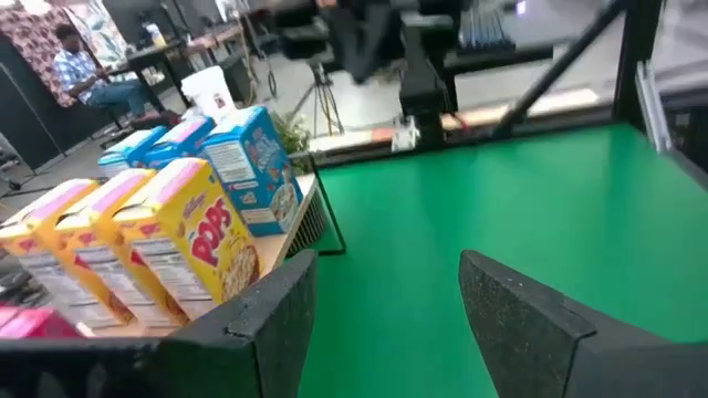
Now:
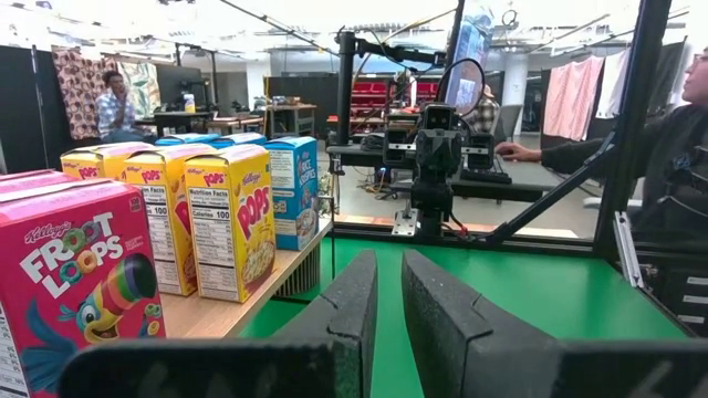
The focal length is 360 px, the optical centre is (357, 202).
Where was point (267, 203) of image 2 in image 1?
[226, 215]
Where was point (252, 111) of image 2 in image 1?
[226, 20]
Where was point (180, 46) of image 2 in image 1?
out of view
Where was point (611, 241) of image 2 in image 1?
[633, 101]
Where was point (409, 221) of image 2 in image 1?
[408, 128]
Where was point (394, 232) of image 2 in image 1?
[394, 146]
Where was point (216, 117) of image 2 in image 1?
[190, 41]
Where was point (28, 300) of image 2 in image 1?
out of view
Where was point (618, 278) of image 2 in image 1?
[644, 142]
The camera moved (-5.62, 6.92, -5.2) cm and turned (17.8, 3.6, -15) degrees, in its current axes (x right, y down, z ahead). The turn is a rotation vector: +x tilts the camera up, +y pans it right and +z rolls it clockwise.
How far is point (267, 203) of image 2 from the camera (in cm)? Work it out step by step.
Match in image 1: (226, 215)
Lens distortion: small
Corrected for the turn = (226, 215) rotated by (-17.8, -3.6, 15) degrees = (179, 291)
Parallax in x = 179 - 267 = -88 px
Pixels from centre = 179 - 357 = -178 px
Depth = (focal length * move right - pixels from centre * move ahead) / parallax = (360 * (-5.62) - (-178) * (-5.2)) / (-88) = (-2023.2 - 925.6) / (-88) = -2948.8 / (-88) = 33.5 cm
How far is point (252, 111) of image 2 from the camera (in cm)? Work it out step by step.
Match in image 1: (226, 20)
Lens distortion: small
Corrected for the turn = (226, 20) rotated by (-17.8, -3.6, 15) degrees = (250, 115)
Parallax in y = 115 - 111 = 4 px, too small to triangulate
Depth: about 536.7 cm
